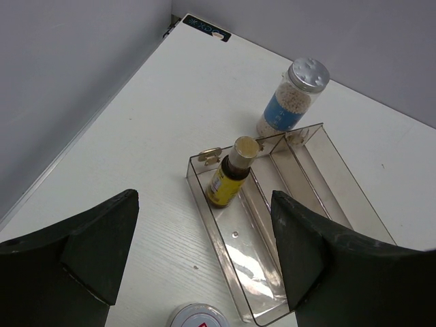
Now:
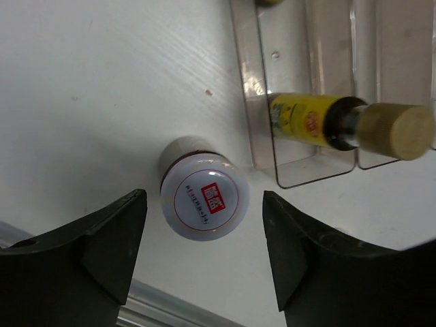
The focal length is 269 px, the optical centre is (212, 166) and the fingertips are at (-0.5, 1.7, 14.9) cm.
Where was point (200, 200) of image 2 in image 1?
out of view
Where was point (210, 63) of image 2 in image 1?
[193, 247]
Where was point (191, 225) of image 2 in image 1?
out of view
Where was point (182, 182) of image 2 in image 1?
[182, 326]
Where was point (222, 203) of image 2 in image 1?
out of view
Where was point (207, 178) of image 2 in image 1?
[198, 320]
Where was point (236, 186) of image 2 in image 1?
[220, 324]
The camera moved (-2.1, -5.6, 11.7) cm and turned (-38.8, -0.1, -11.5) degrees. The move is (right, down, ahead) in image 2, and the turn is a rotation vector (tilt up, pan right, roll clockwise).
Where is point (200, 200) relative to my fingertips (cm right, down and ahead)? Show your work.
Match in image 1: out of view, so can't triangulate
Estimated depth: about 17.7 cm
Right of the camera = (x - centre x) * depth / focal length = (200 - 212) * 17.7 / 269 = -0.8 cm
Down from the camera = (y - centre y) * depth / focal length = (200 - 166) * 17.7 / 269 = 2.2 cm
Offset = (right, down, depth) - fingertips = (-0.8, 2.2, 17.7) - (-0.5, 1.7, 14.9) = (-0.3, 0.5, 2.8) cm
Between the fingers? no
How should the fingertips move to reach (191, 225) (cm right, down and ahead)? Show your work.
Match in image 1: out of view, so can't triangulate
Estimated depth: about 18.0 cm
Right of the camera = (x - centre x) * depth / focal length = (191 - 212) * 18.0 / 269 = -1.4 cm
Down from the camera = (y - centre y) * depth / focal length = (225 - 166) * 18.0 / 269 = 3.9 cm
Offset = (right, down, depth) - fingertips = (-1.4, 3.9, 18.0) - (-0.5, 1.7, 14.9) = (-0.9, 2.2, 3.1) cm
Between the fingers? no
